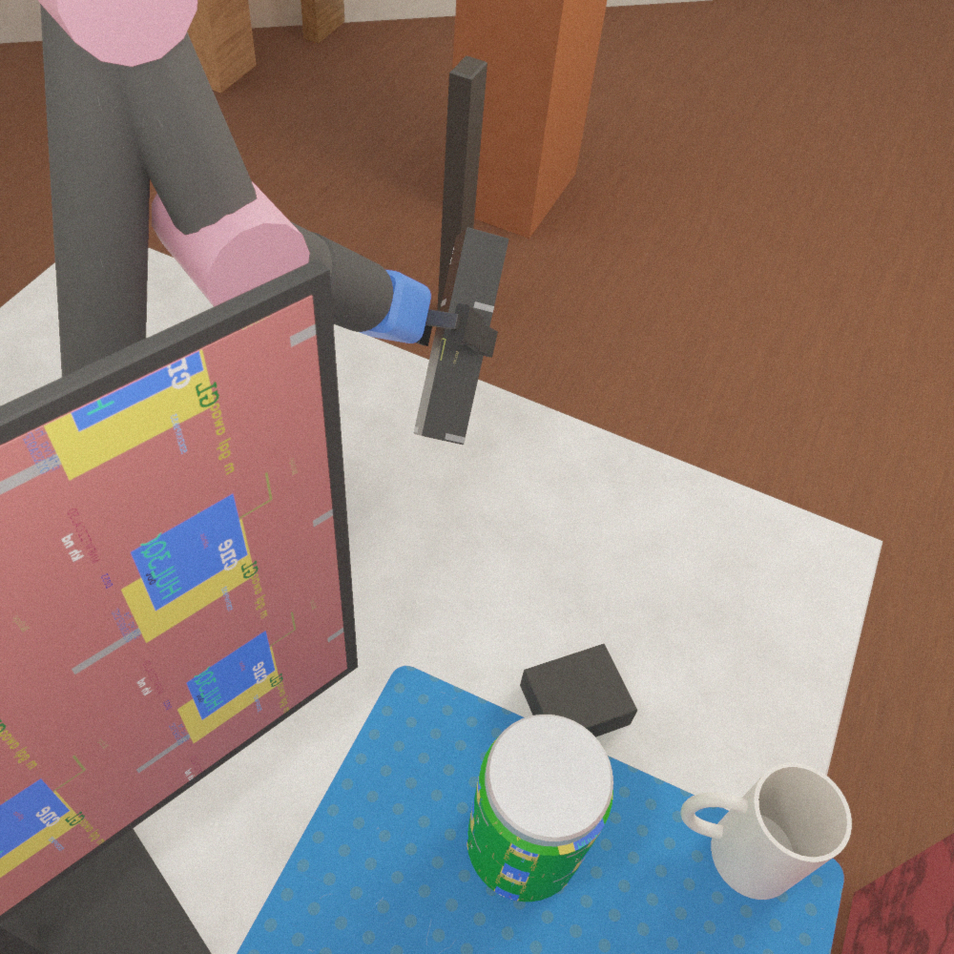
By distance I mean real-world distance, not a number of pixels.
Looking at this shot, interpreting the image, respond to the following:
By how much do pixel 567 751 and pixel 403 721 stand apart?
0.20 m

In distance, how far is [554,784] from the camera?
22.60 inches

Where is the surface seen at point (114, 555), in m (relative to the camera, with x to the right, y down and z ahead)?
(-0.147, 0.032, 0.371)

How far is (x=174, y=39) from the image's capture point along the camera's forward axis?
1.455 feet

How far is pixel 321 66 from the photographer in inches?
114.69

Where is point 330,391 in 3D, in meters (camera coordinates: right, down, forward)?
(-0.064, -0.037, 0.399)

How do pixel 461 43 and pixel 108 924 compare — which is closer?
pixel 108 924

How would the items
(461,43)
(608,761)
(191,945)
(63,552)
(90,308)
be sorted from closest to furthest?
(63,552), (90,308), (608,761), (191,945), (461,43)

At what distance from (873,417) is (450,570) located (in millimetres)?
1653

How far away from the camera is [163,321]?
1001 millimetres

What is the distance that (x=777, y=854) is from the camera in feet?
2.00

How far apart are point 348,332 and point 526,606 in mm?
383

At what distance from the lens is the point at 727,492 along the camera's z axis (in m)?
0.92

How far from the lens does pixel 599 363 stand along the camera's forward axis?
2.21m

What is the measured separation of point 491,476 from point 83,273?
0.47 metres

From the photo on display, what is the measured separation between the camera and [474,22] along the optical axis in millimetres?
2088

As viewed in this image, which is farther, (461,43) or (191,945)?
(461,43)
